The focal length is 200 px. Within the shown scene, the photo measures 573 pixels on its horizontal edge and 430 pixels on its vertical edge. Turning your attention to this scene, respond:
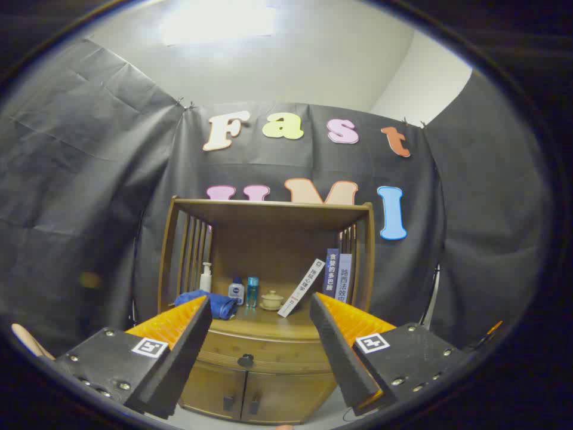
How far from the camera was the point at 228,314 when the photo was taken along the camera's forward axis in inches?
18.67

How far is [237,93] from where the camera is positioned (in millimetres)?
1330

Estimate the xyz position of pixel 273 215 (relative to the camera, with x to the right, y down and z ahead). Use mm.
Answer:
(-41, 3, 603)

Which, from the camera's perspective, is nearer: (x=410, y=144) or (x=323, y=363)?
(x=323, y=363)

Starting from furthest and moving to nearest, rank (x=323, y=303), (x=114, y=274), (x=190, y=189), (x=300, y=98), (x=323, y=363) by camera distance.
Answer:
(x=300, y=98) → (x=190, y=189) → (x=114, y=274) → (x=323, y=363) → (x=323, y=303)

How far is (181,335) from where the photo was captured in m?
0.072

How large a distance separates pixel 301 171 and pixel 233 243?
1.705 feet

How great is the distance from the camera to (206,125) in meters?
1.121

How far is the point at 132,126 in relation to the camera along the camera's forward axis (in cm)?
71.4

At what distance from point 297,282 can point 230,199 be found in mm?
538

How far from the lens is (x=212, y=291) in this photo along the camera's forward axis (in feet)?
2.373

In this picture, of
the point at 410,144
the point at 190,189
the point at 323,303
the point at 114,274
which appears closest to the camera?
the point at 323,303

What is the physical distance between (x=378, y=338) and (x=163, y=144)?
1.303 metres

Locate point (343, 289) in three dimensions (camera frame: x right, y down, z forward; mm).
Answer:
(161, 229, 482)

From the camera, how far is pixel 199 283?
0.644m

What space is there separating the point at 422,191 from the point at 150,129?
1646 mm

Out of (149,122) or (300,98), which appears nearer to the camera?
(149,122)

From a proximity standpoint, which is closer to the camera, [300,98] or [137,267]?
[137,267]

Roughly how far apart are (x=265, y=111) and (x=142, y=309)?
5.027 ft

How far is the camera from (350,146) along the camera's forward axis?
105.1cm

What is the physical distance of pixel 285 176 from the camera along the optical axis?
3.141ft

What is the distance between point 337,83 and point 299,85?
1.138 feet

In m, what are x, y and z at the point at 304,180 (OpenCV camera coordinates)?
(0.092, -0.198, 0.952)
